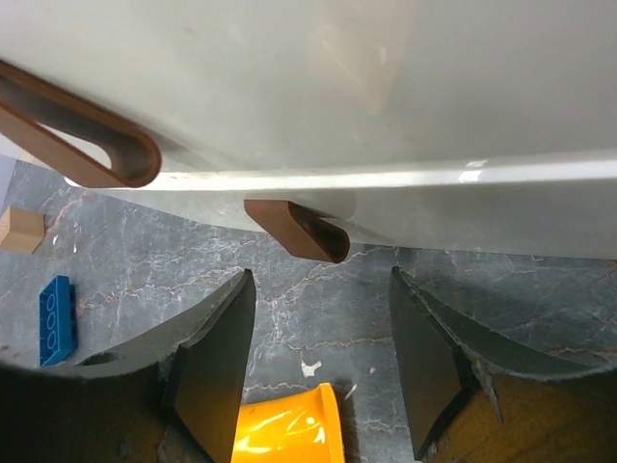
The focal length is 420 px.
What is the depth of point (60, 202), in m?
0.39
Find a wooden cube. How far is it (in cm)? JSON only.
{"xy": [19, 229], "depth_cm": 37.8}
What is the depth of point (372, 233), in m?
0.15
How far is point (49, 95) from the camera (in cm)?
7.7
